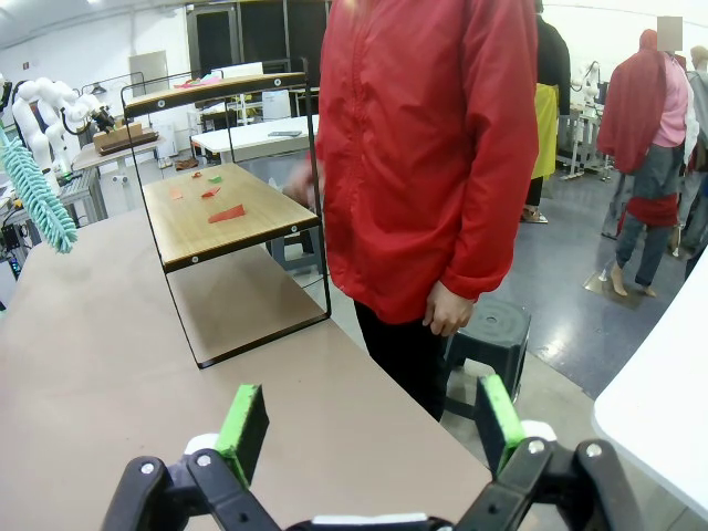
Give me the depth of the spot at pixel (x=502, y=342). Give it in cm. Spell it out.
one hundred nineteen centimetres

Quick check: how far is the spot at pixel (x=631, y=138) from the spot at pixel (x=395, y=22), in cm? Spell it out.
one hundred seventy-eight centimetres

Distance from camera to the spot at pixel (x=631, y=138) minus distance to the spot at pixel (x=395, y=22): what is it, in cm? Spell it out.
one hundred ten centimetres

Work out how far the spot at pixel (x=272, y=278) is from the camera's viewpoint. Give it in cm. Spell it out.
seventy centimetres

I need to know which is nearer the camera, the spot at pixel (x=289, y=53) or the spot at pixel (x=587, y=392).
the spot at pixel (x=587, y=392)

Can you tell how far the spot at pixel (x=657, y=138) is from the camera, in cm? Spell it out.
one hundred fifty-one centimetres

